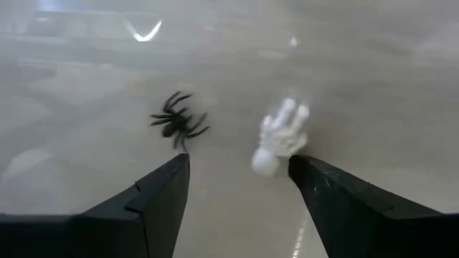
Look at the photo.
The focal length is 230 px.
Q: Which should a helper touch first if told to work through the objects from right to left in this photo, the white skeleton @ (x=282, y=137) or the spider @ (x=177, y=127)?
A: the white skeleton
Q: If the spider @ (x=177, y=127) tows the white skeleton @ (x=282, y=137) behind it, which way is the pair heading in the image, left or right?
A: left
